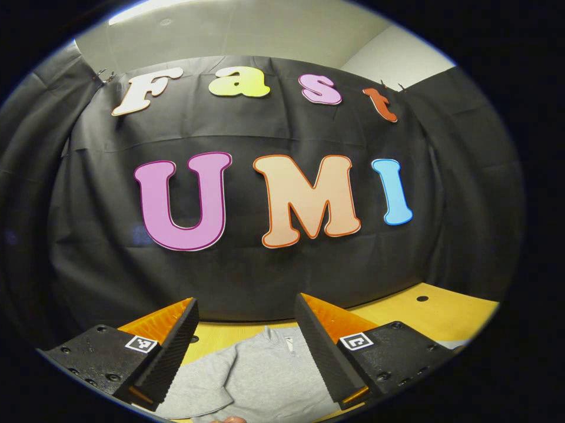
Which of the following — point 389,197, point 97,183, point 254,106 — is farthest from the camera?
point 389,197

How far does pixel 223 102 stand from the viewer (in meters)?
0.59

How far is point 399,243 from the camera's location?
66.2 cm

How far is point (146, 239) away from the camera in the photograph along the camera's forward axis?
47.1cm

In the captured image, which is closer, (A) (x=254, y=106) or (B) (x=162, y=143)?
(B) (x=162, y=143)

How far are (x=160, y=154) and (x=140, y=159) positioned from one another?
78 mm

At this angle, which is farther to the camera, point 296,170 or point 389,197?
point 389,197

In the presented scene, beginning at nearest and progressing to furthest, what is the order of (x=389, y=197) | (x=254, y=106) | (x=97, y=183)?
(x=97, y=183) → (x=254, y=106) → (x=389, y=197)

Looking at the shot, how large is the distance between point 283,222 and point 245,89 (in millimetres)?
642

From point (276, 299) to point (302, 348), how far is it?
214mm

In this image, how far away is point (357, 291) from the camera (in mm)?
605

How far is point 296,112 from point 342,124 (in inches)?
8.82

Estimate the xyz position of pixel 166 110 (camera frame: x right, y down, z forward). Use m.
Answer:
(-0.416, -0.451, 0.518)

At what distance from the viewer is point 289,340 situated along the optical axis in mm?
454

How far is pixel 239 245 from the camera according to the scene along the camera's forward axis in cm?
54.8

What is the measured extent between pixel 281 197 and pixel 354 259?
0.36 meters

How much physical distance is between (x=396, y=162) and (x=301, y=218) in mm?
627

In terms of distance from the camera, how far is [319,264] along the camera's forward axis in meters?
0.59

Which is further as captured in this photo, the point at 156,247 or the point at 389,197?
the point at 389,197

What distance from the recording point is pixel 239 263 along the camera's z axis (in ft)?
1.79

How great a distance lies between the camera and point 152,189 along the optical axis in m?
0.48

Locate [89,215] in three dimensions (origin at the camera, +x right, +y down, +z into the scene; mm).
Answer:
(-641, 14, 382)

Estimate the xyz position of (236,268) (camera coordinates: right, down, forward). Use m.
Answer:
(-0.135, 0.202, 0.543)
